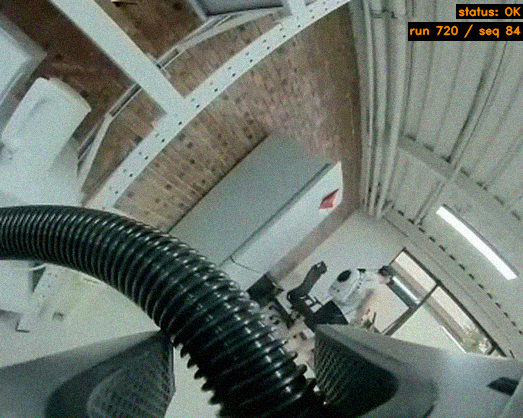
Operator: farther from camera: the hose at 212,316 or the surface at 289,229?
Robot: the surface at 289,229
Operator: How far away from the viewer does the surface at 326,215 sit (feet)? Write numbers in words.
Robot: five feet
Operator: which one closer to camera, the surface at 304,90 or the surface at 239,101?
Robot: the surface at 239,101
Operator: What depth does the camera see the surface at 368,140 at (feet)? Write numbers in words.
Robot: eight feet
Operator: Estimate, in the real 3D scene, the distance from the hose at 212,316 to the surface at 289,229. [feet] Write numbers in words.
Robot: four feet
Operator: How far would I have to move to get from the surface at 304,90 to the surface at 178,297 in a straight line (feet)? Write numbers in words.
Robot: six feet
